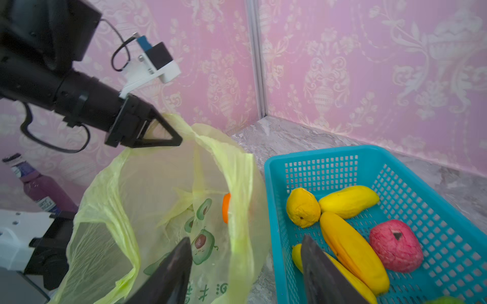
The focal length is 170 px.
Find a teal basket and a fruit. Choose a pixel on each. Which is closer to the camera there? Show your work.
Teal basket: pixel (420, 206), depth ~ 28.2 cm
Fruit: pixel (347, 202), depth ~ 34.4 cm
Compare the depths: 28.2 < 34.4
Closer: teal basket
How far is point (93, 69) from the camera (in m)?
0.48
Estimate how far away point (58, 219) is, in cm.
28.8
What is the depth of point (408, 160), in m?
0.47
